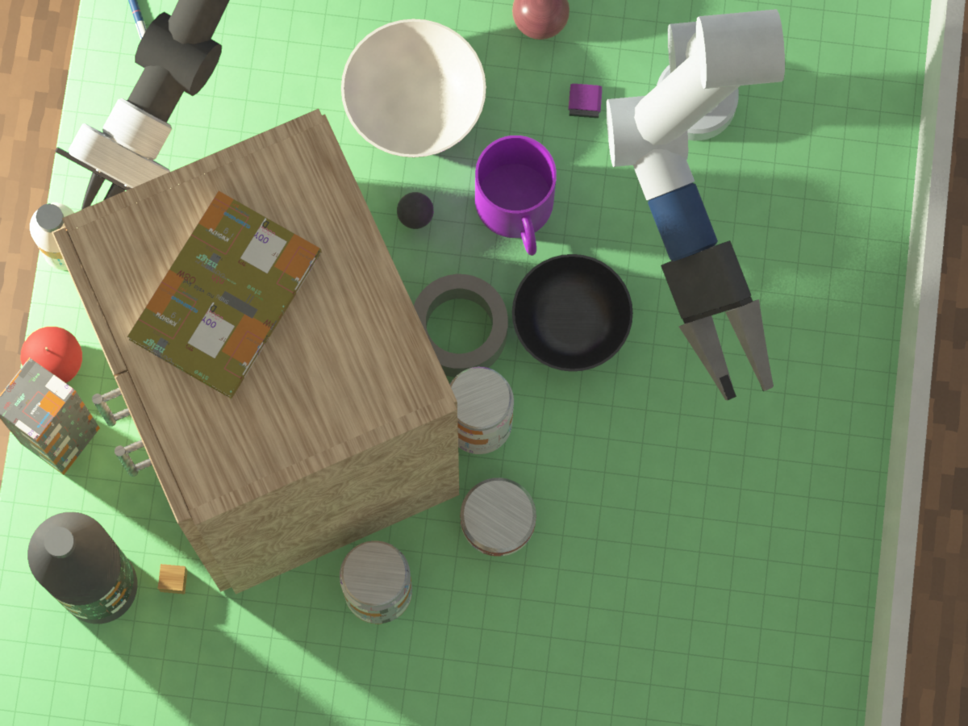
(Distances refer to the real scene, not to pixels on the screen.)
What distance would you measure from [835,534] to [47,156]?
1.373m

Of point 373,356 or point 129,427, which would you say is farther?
point 129,427

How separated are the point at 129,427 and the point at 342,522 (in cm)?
32.1

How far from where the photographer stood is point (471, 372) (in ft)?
10.054

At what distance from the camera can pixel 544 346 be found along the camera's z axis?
320.1 cm

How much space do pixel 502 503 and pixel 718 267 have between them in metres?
0.385

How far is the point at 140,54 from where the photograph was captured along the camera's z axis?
2.964 m

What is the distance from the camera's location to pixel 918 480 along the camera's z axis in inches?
119.66

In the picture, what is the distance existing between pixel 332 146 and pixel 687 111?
0.385 metres

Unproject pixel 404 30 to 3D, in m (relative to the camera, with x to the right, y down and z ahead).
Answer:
(-0.092, -0.386, 3.253)

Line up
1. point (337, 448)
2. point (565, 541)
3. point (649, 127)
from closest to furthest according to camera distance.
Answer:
point (337, 448) → point (649, 127) → point (565, 541)

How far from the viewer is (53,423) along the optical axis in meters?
2.995

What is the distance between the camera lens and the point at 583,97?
10.716 ft

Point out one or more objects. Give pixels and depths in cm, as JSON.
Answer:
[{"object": "ball", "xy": [540, 17], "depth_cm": 323.5}, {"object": "jar", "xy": [482, 410], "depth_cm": 305.5}]

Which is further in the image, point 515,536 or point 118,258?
point 515,536

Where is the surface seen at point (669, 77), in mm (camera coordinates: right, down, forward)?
(193, -295, 2906)

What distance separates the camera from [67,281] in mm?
3227

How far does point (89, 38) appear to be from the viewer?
329.2cm
